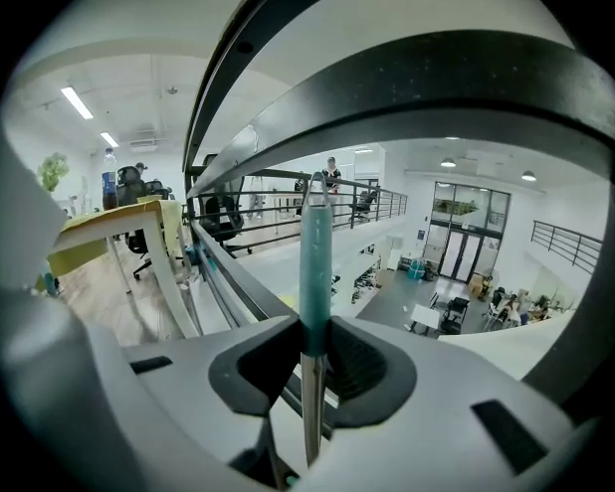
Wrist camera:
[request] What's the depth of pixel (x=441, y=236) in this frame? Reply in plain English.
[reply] I'd say 523 centimeters.
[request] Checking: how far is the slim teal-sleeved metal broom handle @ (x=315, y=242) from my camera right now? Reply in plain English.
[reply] I'd say 9 centimeters.
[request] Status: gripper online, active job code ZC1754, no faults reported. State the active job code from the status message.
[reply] ZC1754
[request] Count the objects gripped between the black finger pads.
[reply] There is one object gripped between the pads.
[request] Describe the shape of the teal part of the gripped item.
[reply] It is a long, slim cylinder.
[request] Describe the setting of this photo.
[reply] It is a bright, white-walled indoor workspace with an upper level overlooking a lower floor.
